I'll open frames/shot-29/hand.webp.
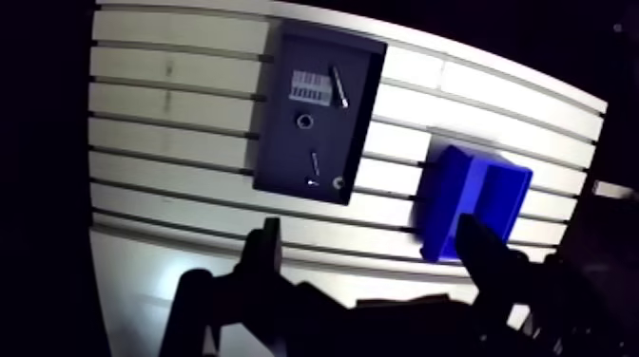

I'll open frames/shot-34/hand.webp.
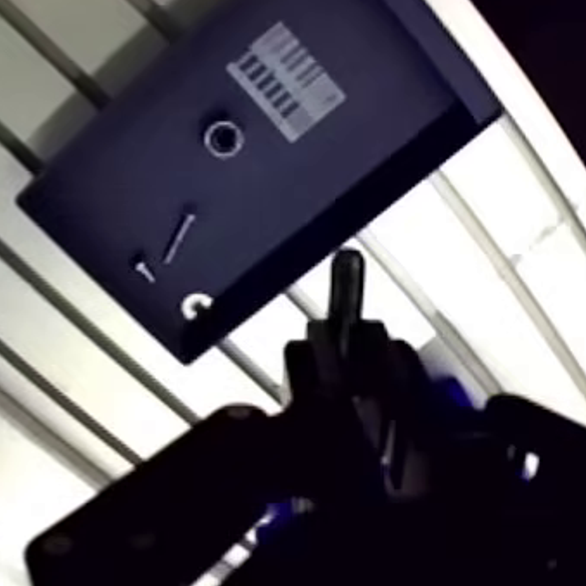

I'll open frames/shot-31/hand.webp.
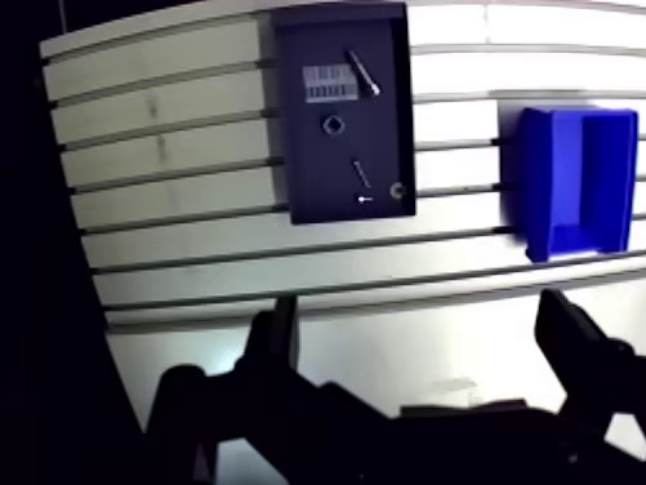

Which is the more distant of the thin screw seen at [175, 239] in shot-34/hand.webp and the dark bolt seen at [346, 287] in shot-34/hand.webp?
The thin screw.
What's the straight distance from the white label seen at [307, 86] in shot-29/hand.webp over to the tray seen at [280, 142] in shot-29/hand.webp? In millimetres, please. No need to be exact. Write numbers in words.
Seventy-nine millimetres.
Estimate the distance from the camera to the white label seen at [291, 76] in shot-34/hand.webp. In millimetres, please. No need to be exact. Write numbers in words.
Three hundred nine millimetres.
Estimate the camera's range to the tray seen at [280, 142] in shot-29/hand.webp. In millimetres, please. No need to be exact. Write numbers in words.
Four hundred fifty-eight millimetres.
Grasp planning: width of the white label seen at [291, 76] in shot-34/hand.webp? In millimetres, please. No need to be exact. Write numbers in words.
Fifty millimetres.
